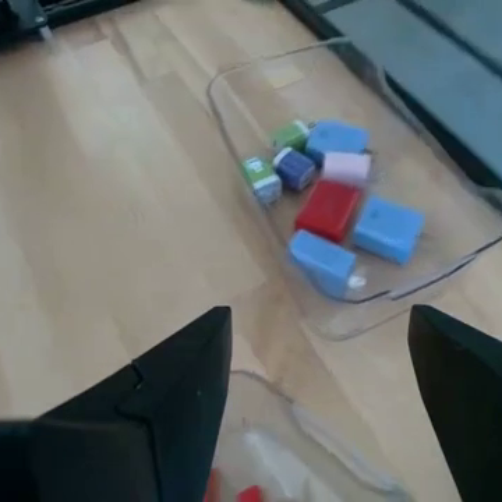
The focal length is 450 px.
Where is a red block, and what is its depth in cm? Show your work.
Position in the image: (324, 216)
Edges: (307, 201), (351, 218)
Span in the image = √((351 - 307)² + (218 - 201)²) = 47 px
Physical span ≈ 4.5 cm
Distance = focal length · physical span / span in the image = 450 · 4.5 / 47 = 43.1 cm
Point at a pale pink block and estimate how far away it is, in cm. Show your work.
Position in the image: (346, 166)
Edges: (324, 165), (368, 172)
Span in the image = √((368 - 324)² + (172 - 165)²) = 45 px
Physical span ≈ 4.4 cm
Distance = focal length · physical span / span in the image = 450 · 4.4 / 45 = 44.0 cm
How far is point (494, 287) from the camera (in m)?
0.42
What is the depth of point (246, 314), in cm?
40.5
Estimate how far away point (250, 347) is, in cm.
38.9
